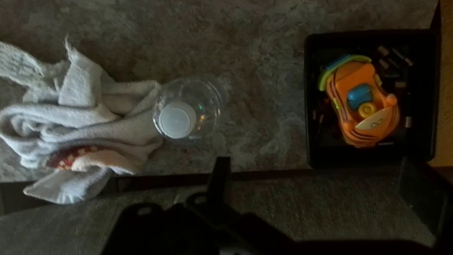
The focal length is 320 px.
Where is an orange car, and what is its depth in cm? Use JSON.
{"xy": [365, 107], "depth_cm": 38.9}
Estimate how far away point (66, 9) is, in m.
0.415
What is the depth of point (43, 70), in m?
0.409
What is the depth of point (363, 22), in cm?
43.5
